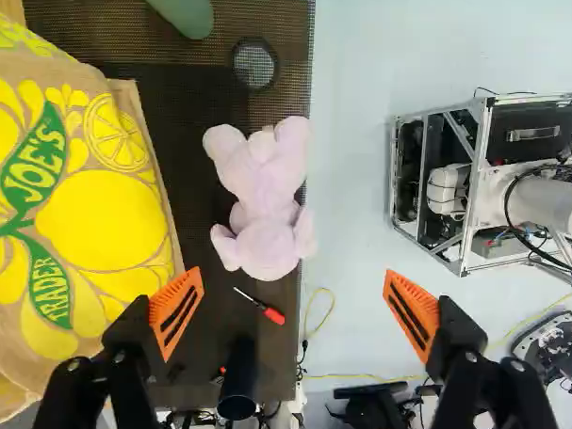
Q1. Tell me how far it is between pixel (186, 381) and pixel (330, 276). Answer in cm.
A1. The estimated distance from pixel (330, 276) to pixel (186, 381) is 86.9cm.

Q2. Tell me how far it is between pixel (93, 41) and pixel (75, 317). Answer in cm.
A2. The estimated distance from pixel (75, 317) to pixel (93, 41) is 45.7cm.

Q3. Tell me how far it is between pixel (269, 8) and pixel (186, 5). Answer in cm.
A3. The estimated distance from pixel (186, 5) to pixel (269, 8) is 16.5cm.

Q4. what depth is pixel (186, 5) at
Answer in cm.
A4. In camera coordinates, pixel (186, 5) has a depth of 30.3cm.

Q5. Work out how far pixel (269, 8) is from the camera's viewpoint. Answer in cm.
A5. The z-distance from the camera to pixel (269, 8) is 40.2cm.

